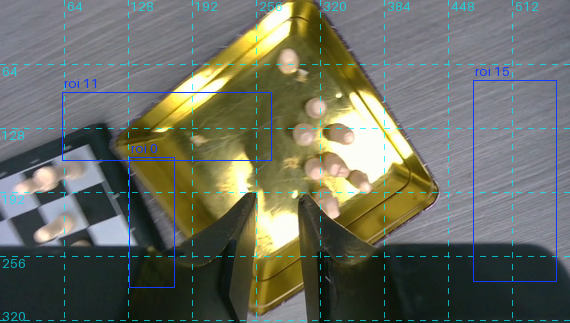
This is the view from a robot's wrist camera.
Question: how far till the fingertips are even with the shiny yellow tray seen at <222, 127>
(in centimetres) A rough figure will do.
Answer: About 10 cm.

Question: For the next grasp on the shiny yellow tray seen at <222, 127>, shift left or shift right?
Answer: Left.

